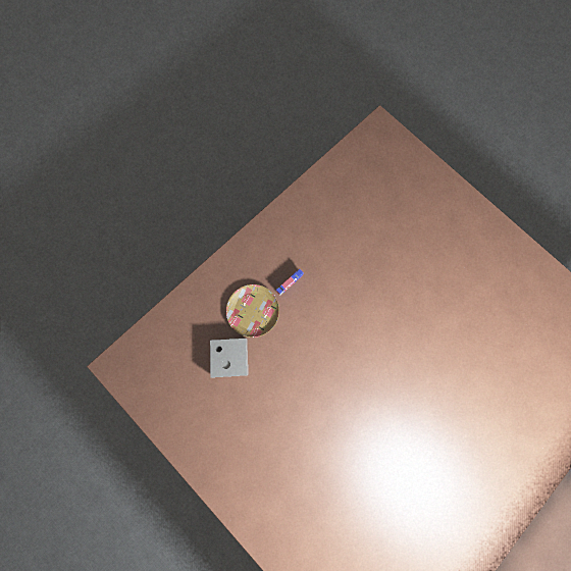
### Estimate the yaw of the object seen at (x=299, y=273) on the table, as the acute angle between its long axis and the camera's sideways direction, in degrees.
43

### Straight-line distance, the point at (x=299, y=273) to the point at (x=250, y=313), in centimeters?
17.4

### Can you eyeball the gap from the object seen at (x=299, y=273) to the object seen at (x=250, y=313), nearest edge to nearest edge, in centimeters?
1.2

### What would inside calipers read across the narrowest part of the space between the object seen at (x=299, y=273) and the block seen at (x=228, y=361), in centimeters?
14.9

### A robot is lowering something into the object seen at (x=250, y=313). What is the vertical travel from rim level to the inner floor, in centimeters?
1.4

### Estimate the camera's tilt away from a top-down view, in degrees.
12

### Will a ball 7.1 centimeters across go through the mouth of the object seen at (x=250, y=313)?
Yes

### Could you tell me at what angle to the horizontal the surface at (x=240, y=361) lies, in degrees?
0

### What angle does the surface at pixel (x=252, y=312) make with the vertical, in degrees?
90

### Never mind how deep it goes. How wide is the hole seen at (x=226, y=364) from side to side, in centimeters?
2.2

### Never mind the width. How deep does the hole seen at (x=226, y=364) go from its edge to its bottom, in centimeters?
0.6

